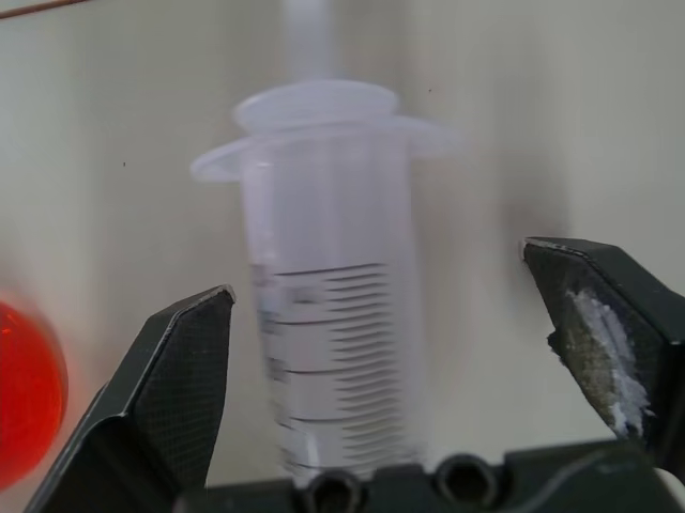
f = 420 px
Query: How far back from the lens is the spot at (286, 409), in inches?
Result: 3 in
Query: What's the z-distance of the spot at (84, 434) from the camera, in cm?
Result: 6 cm
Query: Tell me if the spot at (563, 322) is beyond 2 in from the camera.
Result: yes
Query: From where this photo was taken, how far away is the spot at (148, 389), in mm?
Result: 64 mm
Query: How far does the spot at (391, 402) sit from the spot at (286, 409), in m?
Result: 0.02 m
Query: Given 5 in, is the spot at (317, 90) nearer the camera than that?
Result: yes
